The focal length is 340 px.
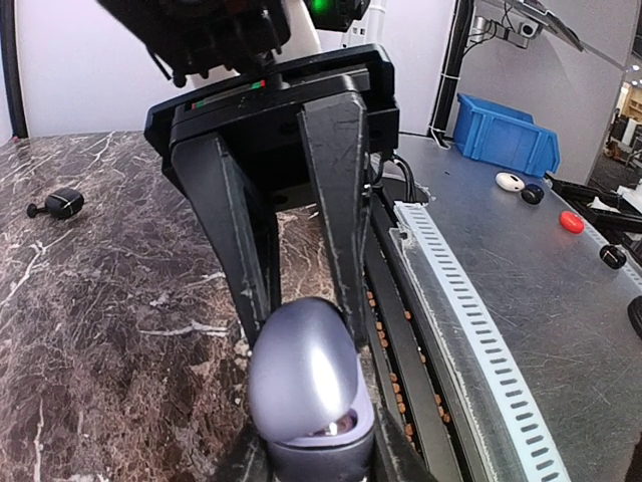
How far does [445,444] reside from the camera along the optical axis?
7.56 inches

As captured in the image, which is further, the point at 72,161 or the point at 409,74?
the point at 409,74

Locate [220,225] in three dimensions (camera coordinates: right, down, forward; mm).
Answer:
(-29, -5, 106)

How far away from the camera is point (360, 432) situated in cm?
6.8

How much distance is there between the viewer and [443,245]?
0.379m

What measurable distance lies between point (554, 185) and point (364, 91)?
0.702 metres

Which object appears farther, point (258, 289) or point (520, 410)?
point (520, 410)

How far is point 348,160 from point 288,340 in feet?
0.184

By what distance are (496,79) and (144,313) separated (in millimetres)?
1033

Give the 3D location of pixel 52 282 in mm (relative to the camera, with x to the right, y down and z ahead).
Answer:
(-247, 38, 261)

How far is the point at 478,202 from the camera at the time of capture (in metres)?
0.489

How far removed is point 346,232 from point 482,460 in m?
0.196

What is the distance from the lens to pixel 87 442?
0.160 m

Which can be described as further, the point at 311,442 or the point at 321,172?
the point at 321,172

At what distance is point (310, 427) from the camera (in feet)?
0.216

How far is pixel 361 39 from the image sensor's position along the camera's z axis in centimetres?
39.4

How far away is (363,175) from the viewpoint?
105mm
